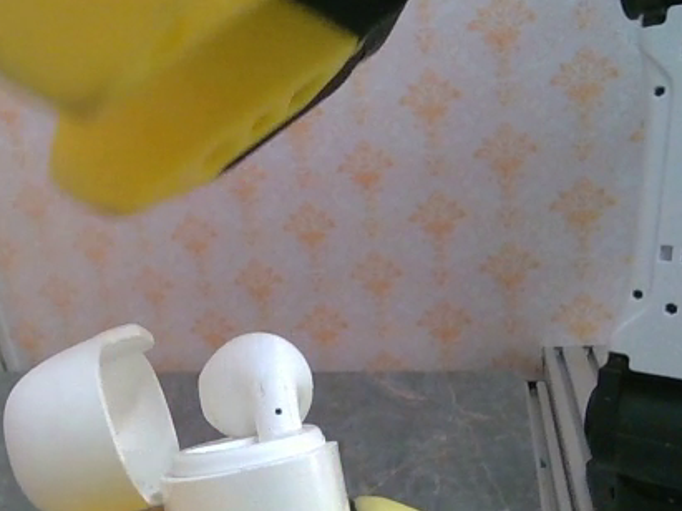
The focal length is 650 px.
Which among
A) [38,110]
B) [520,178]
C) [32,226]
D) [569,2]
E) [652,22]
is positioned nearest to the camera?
[652,22]

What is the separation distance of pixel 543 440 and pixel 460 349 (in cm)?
18.1

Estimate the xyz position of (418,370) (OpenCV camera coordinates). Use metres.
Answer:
(0.084, 0.126, 0.721)

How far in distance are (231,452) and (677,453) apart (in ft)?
1.180

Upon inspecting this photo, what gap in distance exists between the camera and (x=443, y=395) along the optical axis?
2.194 feet

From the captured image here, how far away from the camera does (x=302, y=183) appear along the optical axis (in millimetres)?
734

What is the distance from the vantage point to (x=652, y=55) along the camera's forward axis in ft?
1.206

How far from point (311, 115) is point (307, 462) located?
66.5 centimetres

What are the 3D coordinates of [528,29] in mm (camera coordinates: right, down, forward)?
(175, -213, 653)

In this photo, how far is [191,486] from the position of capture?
65 mm

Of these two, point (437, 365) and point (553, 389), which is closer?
point (553, 389)

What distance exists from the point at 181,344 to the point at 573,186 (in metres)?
0.493

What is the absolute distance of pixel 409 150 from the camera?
0.705 m

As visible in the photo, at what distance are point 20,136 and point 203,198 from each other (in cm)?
24.7

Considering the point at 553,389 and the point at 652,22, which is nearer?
the point at 652,22

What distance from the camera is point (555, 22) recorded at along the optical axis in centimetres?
64.8

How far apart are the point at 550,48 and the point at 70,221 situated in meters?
0.577

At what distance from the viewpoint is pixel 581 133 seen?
2.213 ft

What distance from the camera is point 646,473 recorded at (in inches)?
14.75

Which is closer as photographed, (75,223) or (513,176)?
(513,176)

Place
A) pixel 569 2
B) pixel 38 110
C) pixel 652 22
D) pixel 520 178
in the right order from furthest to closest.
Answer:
pixel 38 110
pixel 520 178
pixel 569 2
pixel 652 22

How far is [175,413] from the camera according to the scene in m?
0.681

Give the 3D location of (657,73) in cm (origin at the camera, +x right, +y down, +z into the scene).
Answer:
(16.6, -9.5, 37.0)
